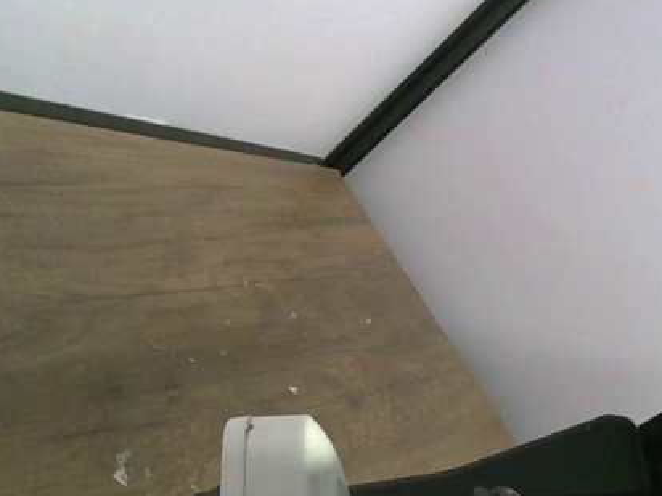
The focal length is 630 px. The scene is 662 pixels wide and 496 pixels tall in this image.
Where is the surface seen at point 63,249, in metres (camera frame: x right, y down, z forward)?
(-0.181, 0.001, 0.433)

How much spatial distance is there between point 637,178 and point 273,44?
1.402ft

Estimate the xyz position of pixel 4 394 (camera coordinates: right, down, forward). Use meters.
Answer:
(-0.176, 0.079, 0.337)

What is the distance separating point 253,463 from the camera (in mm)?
94

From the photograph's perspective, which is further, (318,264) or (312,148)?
(312,148)

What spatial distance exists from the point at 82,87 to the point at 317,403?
1.113 ft

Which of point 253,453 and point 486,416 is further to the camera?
point 486,416

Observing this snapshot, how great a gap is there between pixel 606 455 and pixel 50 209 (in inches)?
16.15

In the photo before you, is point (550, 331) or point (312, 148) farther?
point (312, 148)

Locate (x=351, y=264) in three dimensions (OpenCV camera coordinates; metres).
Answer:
(0.023, 0.019, 0.714)

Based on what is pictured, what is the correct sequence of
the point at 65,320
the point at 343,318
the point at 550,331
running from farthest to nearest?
the point at 550,331, the point at 343,318, the point at 65,320

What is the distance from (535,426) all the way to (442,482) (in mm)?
688

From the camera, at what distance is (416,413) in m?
0.61

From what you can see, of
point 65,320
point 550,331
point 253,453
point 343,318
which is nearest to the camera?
point 253,453

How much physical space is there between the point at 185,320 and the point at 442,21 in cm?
50.8

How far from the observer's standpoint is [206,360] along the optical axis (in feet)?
1.50

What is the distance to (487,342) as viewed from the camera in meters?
0.80

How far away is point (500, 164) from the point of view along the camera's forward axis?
2.616 feet

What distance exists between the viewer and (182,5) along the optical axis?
546mm

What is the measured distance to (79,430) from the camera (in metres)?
0.35

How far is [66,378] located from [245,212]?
0.954 ft

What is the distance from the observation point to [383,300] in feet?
2.34

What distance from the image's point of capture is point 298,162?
0.79 m
